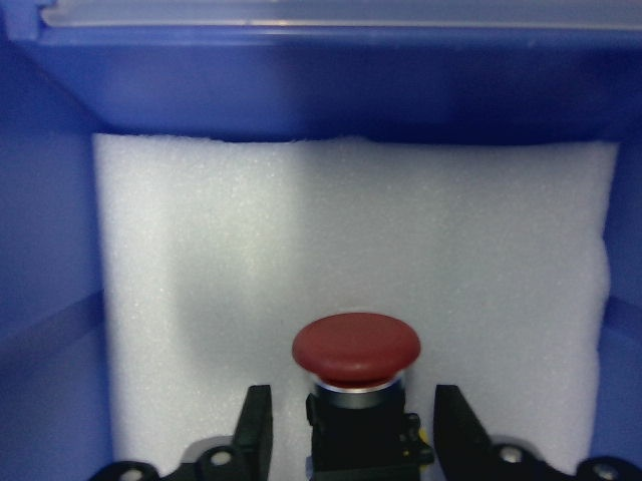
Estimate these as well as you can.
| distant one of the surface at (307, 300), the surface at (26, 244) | the surface at (307, 300) |
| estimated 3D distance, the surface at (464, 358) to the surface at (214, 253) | 4 inches |
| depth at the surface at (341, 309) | 6 inches |
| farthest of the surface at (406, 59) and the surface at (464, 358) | the surface at (464, 358) |
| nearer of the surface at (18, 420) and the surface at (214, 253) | the surface at (18, 420) |
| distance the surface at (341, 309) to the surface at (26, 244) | 4 inches |
